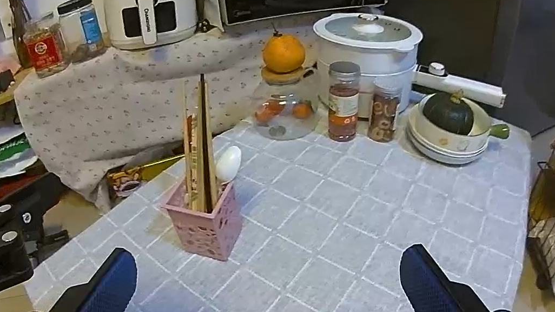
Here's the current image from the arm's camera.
If the orange at pixel column 282, row 52 stays put and the dark green squash at pixel column 444, row 111 is nudged so they touch, which way is the dark green squash at pixel column 444, row 111 nudged, left or right, as the camera sees it? Left.
From the camera's view, which side of the dark green squash at pixel column 444, row 111 should I push, left or right, to slide it toward the orange at pixel column 282, row 52? Right.
With pixel rows counted downward from the top edge, which has the larger row number, the dark green squash at pixel column 444, row 111 or the orange at pixel column 282, row 52? The dark green squash.
